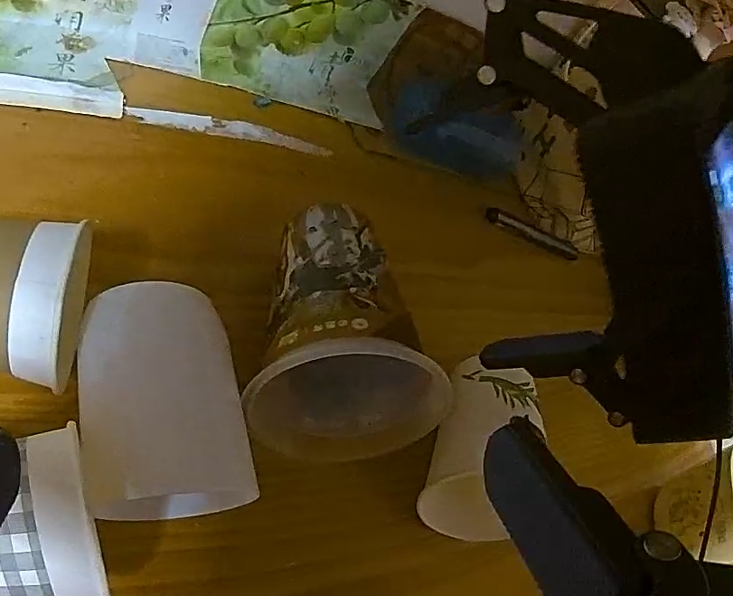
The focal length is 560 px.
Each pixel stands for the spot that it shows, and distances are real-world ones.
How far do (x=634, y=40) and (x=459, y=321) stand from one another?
0.243 meters

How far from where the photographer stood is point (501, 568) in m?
0.290

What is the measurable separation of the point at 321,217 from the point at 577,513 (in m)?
0.218

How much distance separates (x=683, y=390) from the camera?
115 millimetres

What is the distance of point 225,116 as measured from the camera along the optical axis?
364 mm

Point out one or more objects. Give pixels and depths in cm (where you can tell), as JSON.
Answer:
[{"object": "small white leaf-print cup", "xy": [475, 461]}, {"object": "patterned bag", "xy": [553, 180], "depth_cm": 49.0}, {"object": "blue box", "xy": [453, 127]}, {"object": "pen", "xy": [530, 231], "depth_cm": 47.9}, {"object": "printed clear-rimmed cup", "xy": [330, 335]}, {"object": "grey checked cup", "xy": [14, 539], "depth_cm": 12.4}]

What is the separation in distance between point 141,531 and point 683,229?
216mm

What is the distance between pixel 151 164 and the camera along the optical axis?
30.8 centimetres

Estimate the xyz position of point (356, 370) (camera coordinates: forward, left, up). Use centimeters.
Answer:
(26.6, 0.4, -3.4)

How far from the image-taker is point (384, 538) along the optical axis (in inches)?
10.34

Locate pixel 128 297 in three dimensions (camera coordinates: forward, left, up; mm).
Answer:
(203, 92, 0)

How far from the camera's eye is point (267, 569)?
0.224 meters

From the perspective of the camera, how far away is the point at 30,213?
247 millimetres

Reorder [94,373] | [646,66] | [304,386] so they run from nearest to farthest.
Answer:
[646,66] → [94,373] → [304,386]

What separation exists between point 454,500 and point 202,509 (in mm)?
124

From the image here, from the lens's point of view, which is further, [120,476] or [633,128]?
[120,476]

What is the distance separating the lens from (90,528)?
0.136 metres

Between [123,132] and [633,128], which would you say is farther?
[123,132]
